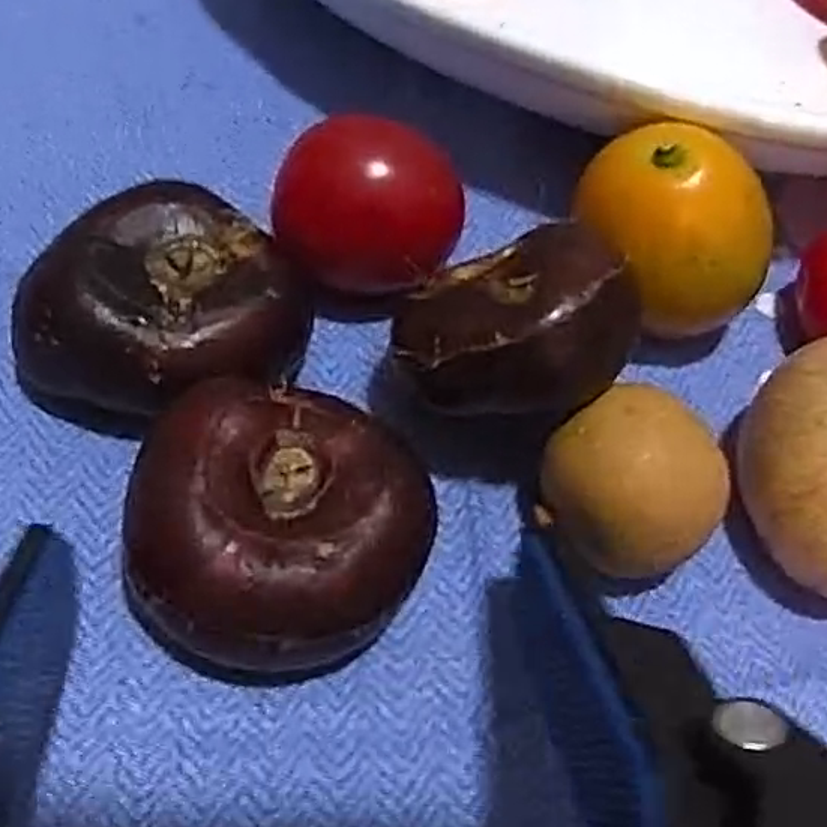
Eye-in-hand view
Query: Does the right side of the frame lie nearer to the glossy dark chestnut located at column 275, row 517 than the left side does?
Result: No
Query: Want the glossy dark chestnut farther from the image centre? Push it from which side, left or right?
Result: Right
